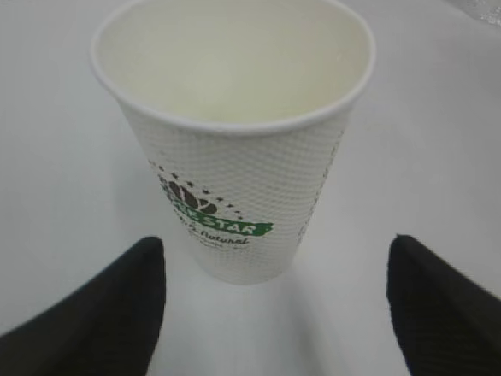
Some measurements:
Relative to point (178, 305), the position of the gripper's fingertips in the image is higher.
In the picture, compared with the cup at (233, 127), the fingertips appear lower.
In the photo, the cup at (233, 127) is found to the left of the gripper.
